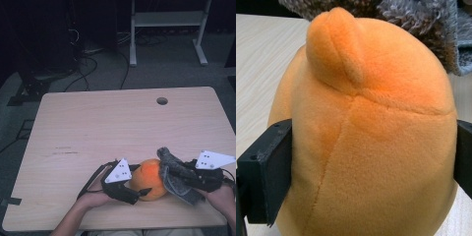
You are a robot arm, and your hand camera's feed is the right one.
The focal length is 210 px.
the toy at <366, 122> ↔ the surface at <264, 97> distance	232 millimeters
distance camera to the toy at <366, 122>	72 millimeters
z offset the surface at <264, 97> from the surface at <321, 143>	195 millimeters
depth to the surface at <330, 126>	74 millimeters
